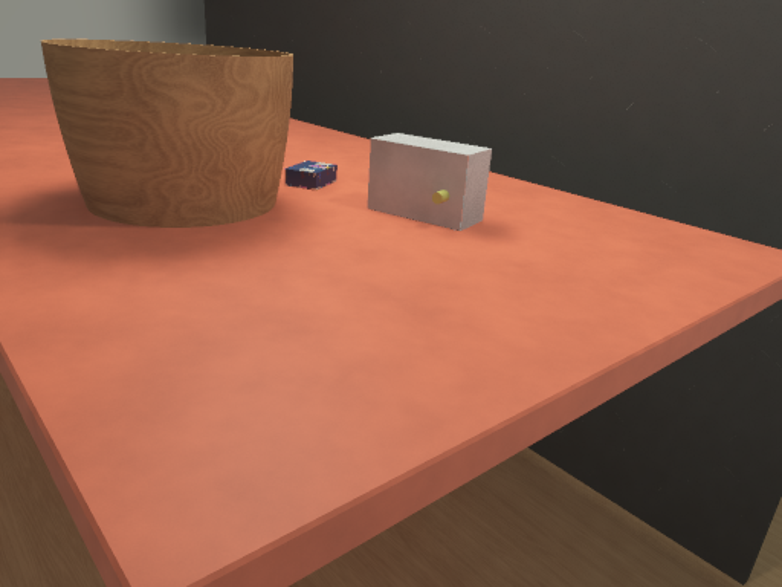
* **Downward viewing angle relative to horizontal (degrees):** 23°
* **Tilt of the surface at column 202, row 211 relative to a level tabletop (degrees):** 78°
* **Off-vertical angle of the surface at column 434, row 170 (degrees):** 0°
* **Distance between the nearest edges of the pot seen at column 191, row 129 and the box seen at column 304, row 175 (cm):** 3cm
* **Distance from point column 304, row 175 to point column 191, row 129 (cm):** 23cm
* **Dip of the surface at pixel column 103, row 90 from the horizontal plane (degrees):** 86°
